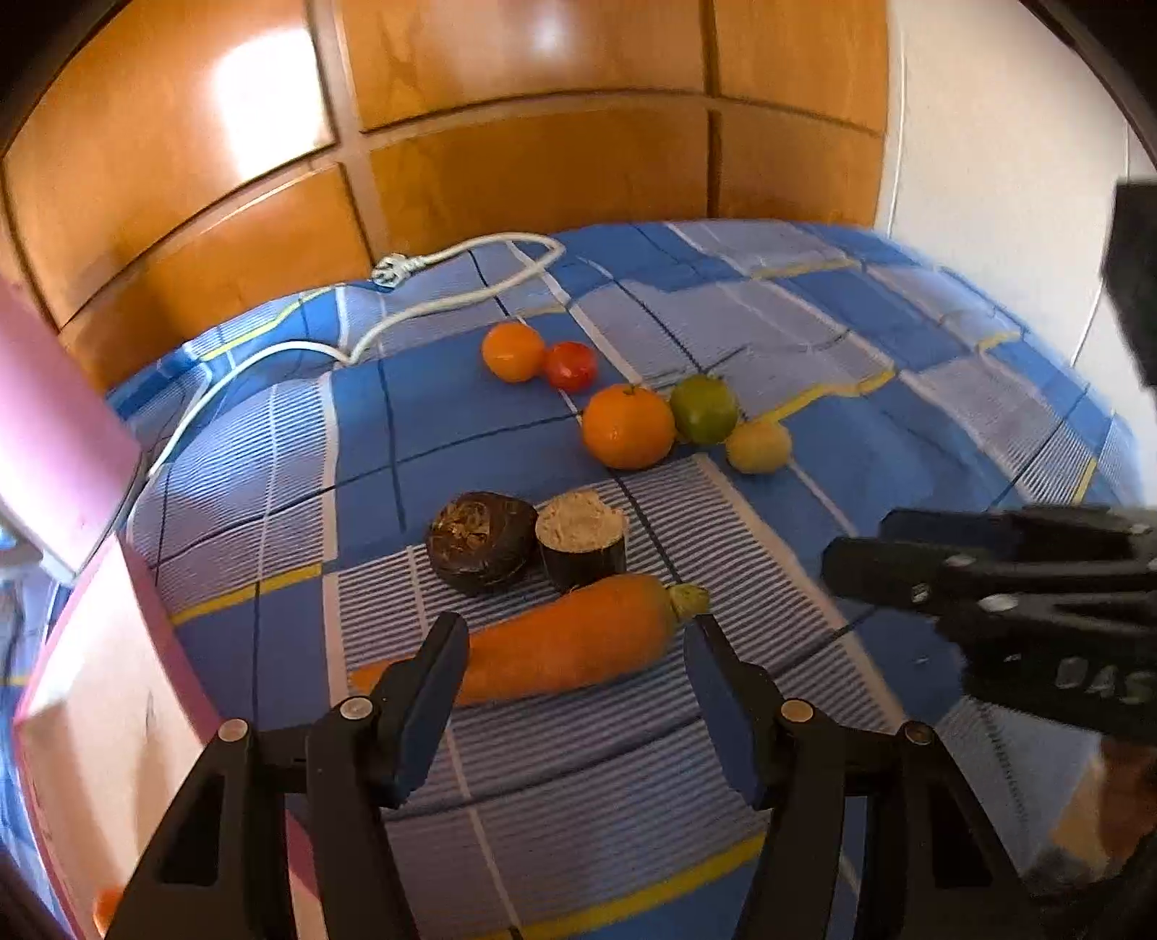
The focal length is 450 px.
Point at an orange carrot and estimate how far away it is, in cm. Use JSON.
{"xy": [604, 631], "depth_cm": 12.0}
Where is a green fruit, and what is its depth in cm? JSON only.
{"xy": [705, 409], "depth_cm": 18.7}
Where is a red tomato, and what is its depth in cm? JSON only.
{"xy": [572, 366], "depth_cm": 22.4}
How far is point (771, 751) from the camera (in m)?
0.065
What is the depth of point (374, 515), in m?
0.186
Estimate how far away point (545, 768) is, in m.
0.115
